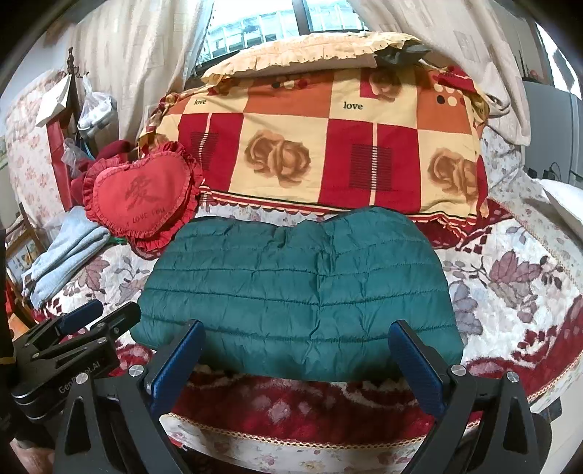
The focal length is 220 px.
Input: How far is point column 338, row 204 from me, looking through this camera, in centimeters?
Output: around 56.8 cm
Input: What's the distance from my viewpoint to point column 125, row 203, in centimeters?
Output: around 54.5 cm
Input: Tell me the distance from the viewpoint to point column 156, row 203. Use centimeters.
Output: around 58.7 cm
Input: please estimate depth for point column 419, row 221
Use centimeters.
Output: around 52.8 cm
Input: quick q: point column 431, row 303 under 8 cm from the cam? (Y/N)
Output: N
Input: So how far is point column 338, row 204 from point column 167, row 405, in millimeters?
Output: around 566 mm
